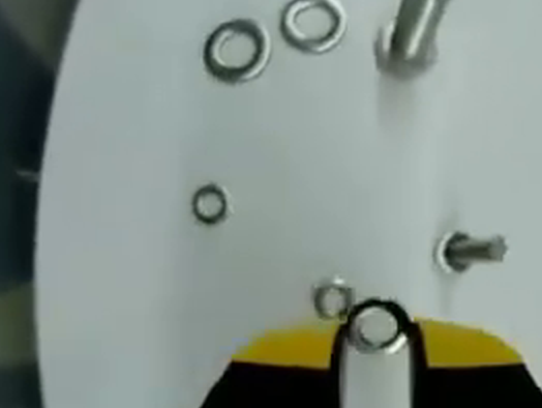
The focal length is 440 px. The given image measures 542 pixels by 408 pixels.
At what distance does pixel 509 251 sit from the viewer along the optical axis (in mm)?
192

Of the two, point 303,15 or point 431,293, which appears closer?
point 431,293

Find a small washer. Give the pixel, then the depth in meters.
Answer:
[373, 332], 0.126 meters

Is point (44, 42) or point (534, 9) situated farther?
point (44, 42)

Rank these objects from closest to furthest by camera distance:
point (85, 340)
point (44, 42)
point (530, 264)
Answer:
1. point (530, 264)
2. point (85, 340)
3. point (44, 42)

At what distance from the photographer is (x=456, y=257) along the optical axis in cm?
18.2

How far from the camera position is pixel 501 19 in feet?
0.673

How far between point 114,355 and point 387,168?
0.561 feet

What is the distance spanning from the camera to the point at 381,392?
0.635 ft

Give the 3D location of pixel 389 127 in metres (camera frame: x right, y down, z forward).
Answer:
(0.058, -0.037, 0.207)

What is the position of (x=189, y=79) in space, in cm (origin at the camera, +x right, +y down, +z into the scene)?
(-4.5, -6.4, 22.3)

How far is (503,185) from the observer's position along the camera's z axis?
0.196m

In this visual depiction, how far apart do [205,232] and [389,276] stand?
0.090 metres

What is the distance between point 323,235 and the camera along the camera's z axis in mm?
206

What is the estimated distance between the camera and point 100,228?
0.220 meters

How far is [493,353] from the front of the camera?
0.083 metres

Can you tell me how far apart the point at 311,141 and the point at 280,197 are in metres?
0.031

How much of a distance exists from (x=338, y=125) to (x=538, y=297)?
0.135 metres
